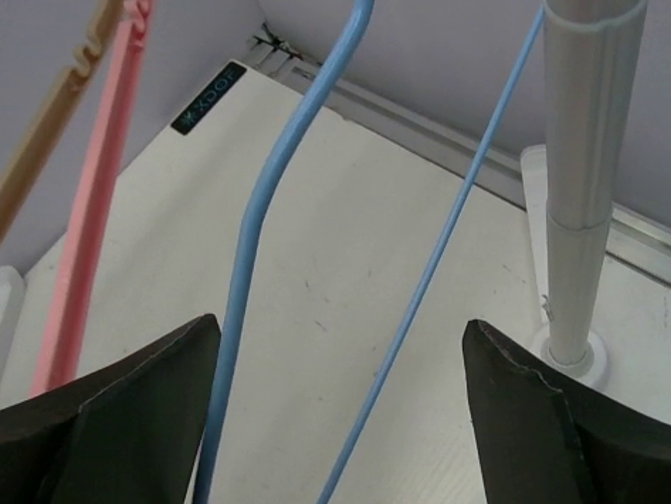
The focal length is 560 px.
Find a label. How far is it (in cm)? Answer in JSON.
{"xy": [209, 97], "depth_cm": 66.0}
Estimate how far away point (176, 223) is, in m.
0.59
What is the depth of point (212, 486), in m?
0.47
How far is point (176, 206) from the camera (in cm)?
60.4
